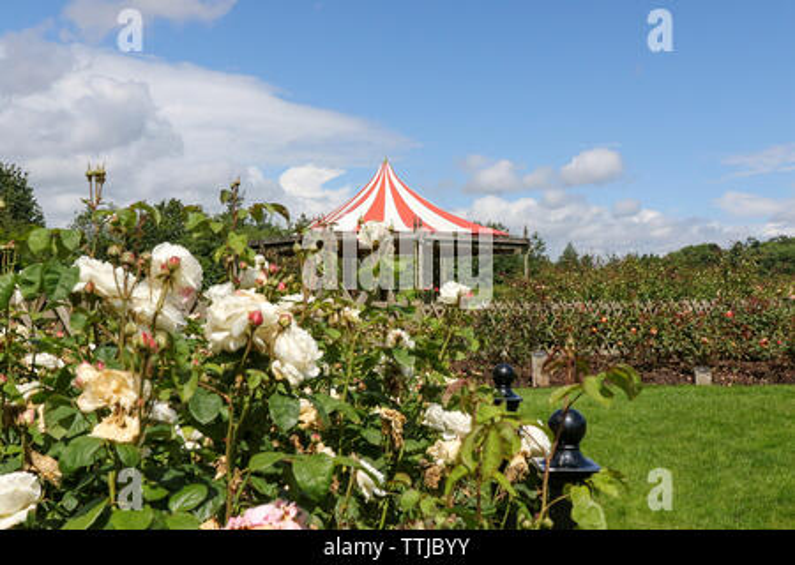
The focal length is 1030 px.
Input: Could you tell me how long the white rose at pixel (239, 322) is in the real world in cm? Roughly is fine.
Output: ~9 centimeters
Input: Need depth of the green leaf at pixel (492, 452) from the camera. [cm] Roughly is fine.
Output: ~111 centimeters
